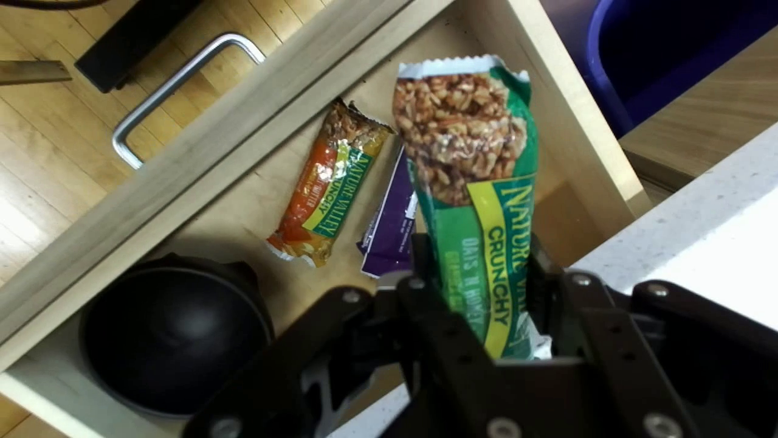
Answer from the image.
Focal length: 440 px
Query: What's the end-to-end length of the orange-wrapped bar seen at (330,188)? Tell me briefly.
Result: I'd put the orange-wrapped bar seen at (330,188) at 4.6 inches.
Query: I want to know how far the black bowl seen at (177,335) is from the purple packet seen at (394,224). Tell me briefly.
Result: Around 7.5 inches, point to point.
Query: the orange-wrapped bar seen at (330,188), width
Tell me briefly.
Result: My estimate is 1.6 inches.
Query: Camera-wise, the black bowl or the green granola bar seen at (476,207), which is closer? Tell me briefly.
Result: The green granola bar is closer.
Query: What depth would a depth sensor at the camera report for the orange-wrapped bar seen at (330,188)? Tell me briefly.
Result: I'd estimate 11.9 inches.
